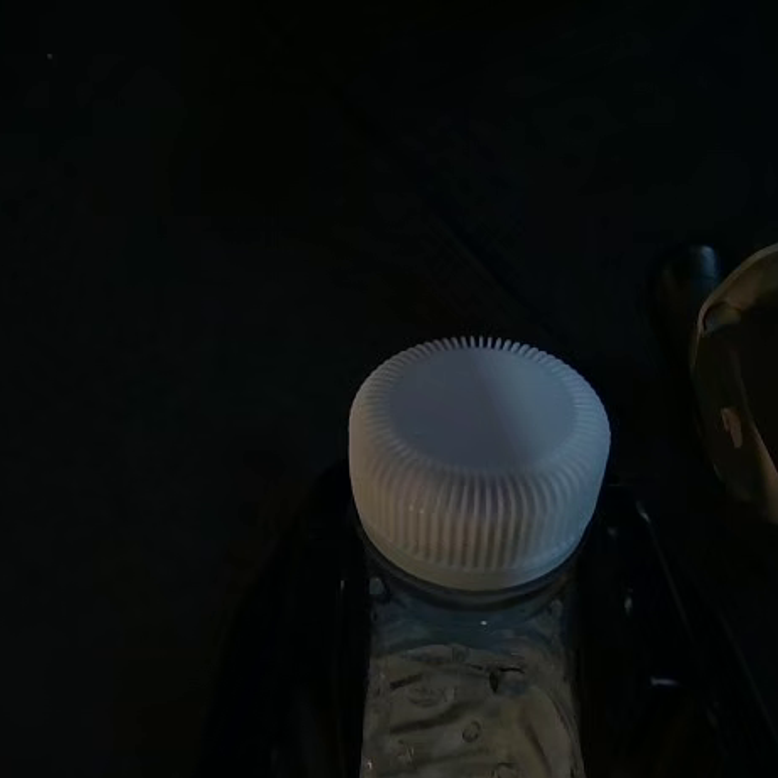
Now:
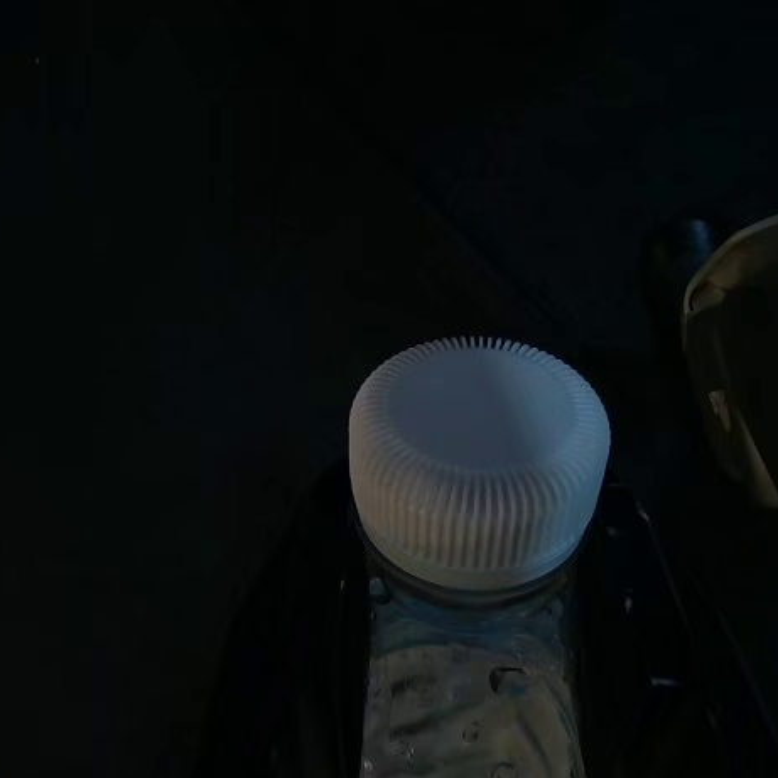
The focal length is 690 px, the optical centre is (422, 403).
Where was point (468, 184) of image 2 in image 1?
[480, 202]
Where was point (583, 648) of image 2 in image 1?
on the gripper
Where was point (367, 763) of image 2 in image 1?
on the gripper
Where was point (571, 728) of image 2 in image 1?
on the gripper
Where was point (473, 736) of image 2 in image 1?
moved
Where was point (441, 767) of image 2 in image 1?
moved
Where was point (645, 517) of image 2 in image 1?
on the gripper
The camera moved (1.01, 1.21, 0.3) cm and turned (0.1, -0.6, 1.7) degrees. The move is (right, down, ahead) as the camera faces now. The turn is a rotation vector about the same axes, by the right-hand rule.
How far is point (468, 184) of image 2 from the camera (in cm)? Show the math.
Match in image 1: (480, 202)
Lens distortion: small
Without the rotation = (480, 202) rotated by (-0.1, 0.6, -1.7) degrees = (481, 201)
Parallax in y = 201 − 184 = 17 px
Pixels from centre = 201 − 403 = -202 px
Depth = (focal length × move down − pixels from centre × move ahead) ÷ parallax = (690 × 1.21 − (-202) × 0.3) ÷ 17 = (834.9 − (-60.6)) ÷ 17 = 895.5 ÷ 17 = 52.7 cm
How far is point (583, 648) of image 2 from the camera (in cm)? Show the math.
Match in image 1: it moves with the camera, so can't triangulate
Estimated depth ≈ 7.7 cm
